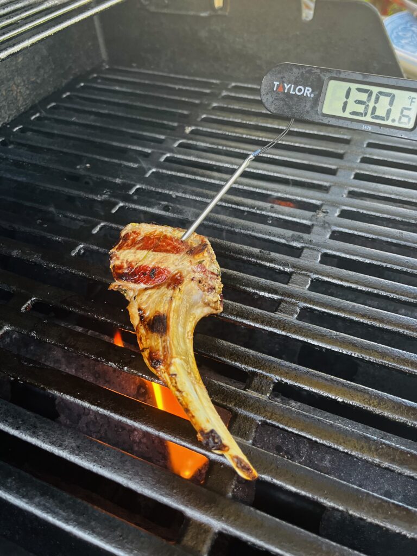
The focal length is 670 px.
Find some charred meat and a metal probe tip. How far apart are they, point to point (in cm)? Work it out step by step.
Charred meat: at (175, 317), depth ~ 30.4 cm
Metal probe tip: at (232, 182), depth ~ 35.6 cm
Difference in the image plane ~ 7.4 cm
Depth difference = 35.6 - 30.4 = 5.2 cm
Straight-line distance = sqrt(difference in the image plane**2 + depth difference**2) = sqrt(7.4**2 + 5.2**2) = 9.0 cm
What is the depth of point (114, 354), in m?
0.314
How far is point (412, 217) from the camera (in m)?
0.382
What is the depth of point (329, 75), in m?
0.348
